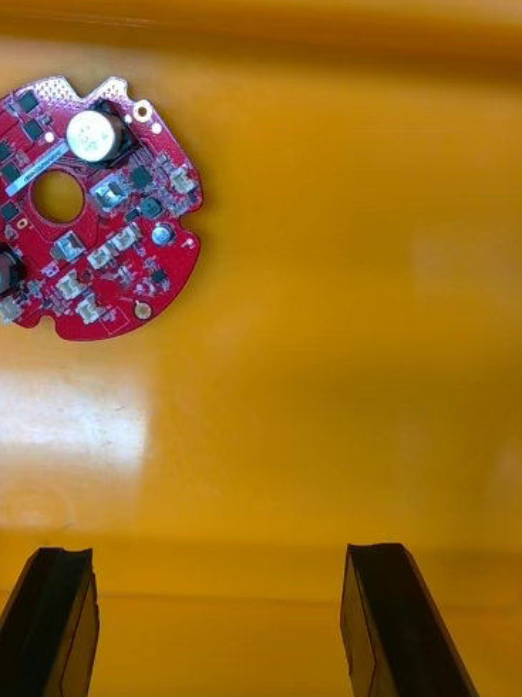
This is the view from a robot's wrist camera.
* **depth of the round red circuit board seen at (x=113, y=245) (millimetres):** 193
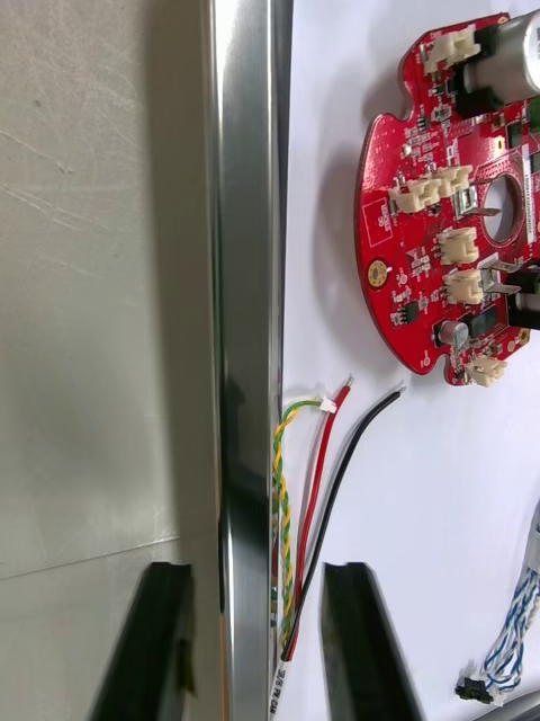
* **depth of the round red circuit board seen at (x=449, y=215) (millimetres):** 113
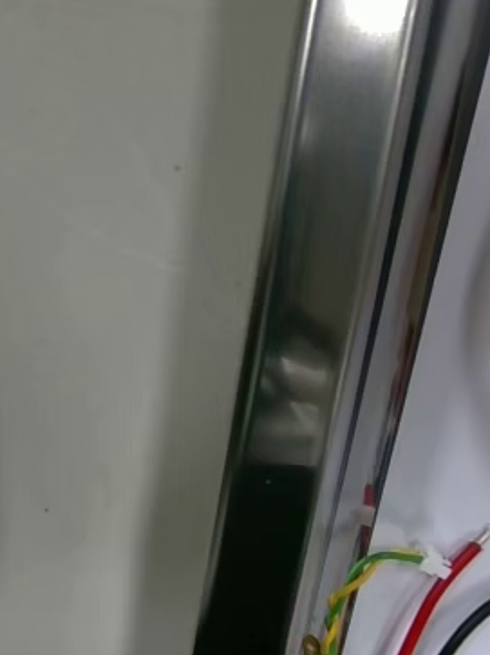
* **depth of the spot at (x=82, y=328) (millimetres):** 108
